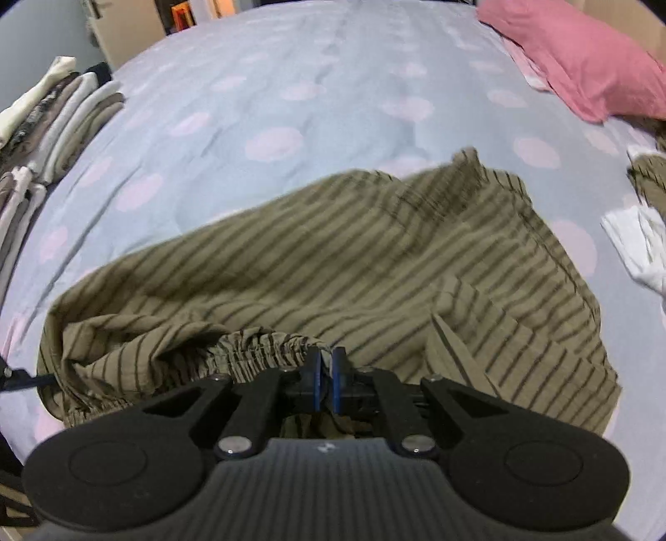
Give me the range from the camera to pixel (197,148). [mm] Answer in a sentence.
Pixel (197,148) is at a depth of 363 mm.

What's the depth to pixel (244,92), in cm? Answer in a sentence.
Pixel (244,92) sits 43.9 cm from the camera.

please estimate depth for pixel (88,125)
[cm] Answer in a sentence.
From the lens, pixel (88,125) is about 44.5 cm away.

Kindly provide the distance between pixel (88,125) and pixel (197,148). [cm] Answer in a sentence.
The real-world distance between pixel (88,125) and pixel (197,148) is approximately 37.6 cm.

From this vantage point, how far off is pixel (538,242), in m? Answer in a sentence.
In camera coordinates, pixel (538,242) has a depth of 0.207 m.

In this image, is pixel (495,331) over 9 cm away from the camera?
yes

